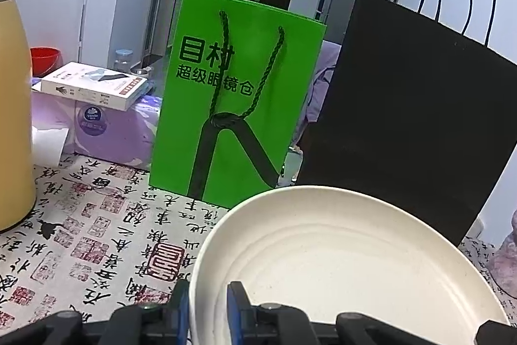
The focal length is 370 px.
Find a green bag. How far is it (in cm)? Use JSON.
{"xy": [238, 100], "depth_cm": 45.6}
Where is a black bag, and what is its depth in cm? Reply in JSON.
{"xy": [411, 116], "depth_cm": 40.5}
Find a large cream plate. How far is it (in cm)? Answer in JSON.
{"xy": [341, 269], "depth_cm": 21.0}
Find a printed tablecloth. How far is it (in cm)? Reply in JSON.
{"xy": [14, 290], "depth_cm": 33.5}
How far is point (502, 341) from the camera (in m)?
0.151
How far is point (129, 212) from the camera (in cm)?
47.3
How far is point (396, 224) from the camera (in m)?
0.229
